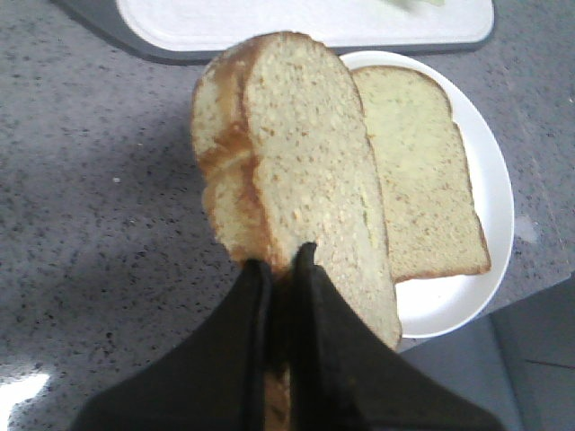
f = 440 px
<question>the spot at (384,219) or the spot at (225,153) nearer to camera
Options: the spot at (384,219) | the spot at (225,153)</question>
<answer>the spot at (225,153)</answer>
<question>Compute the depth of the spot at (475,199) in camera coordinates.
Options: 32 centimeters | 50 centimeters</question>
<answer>32 centimeters</answer>
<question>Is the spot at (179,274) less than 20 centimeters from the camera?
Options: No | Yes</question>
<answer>No</answer>
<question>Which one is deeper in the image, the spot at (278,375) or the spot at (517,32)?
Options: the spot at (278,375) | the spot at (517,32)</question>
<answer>the spot at (517,32)</answer>
